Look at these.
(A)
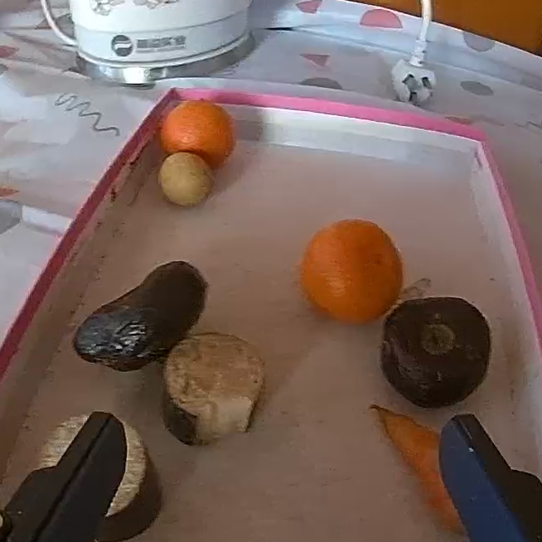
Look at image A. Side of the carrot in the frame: right.
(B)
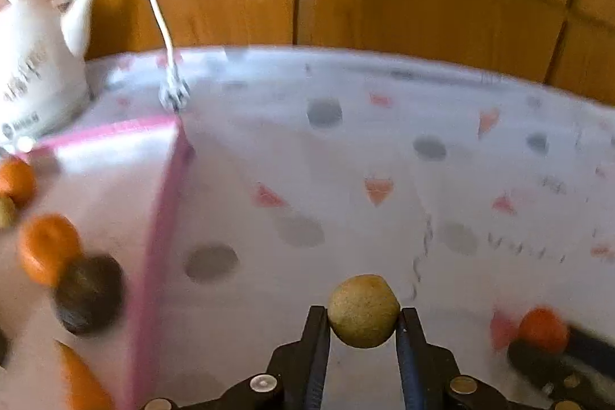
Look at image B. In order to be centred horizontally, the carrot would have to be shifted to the right.
